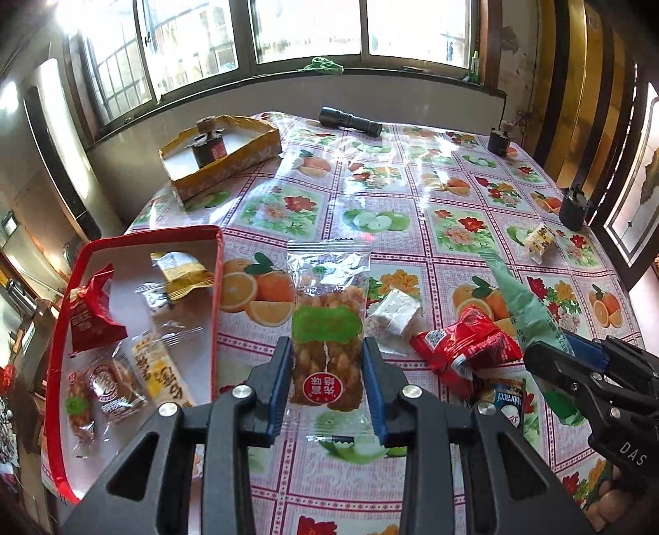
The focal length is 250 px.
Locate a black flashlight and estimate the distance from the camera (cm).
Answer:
(352,122), 51.2 cm

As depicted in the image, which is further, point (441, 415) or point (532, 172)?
point (532, 172)

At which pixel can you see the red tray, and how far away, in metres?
[216, 288], 0.194 metres

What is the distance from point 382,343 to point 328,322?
0.118 meters

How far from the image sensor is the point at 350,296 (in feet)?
0.405

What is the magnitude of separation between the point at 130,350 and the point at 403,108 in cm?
135.1

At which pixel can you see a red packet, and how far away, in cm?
[466,346], 16.4 cm

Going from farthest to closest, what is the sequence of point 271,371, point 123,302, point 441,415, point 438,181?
point 438,181
point 123,302
point 271,371
point 441,415

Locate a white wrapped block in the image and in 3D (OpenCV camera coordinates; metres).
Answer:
(393, 315), at (0.058, 0.032, 0.213)

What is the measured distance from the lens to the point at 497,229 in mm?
302

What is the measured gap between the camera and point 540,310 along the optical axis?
0.104 metres

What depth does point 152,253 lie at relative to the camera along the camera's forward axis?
0.211 metres

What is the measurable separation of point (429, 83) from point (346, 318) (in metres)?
1.331

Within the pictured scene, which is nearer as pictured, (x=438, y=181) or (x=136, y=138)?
(x=438, y=181)

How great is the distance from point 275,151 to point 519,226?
0.407 meters

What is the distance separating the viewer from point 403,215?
321mm

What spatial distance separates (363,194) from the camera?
1.158 ft

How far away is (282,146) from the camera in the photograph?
1.348ft

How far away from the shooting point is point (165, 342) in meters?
0.178

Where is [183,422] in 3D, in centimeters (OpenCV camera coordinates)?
(-4.6, 4.6, 6.2)

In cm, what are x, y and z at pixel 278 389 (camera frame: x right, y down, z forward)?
(-1.7, 4.0, 8.3)

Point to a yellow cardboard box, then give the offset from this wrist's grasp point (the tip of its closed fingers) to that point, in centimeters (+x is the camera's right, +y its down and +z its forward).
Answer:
[231,161], offset (-14.0, -20.6, 19.4)
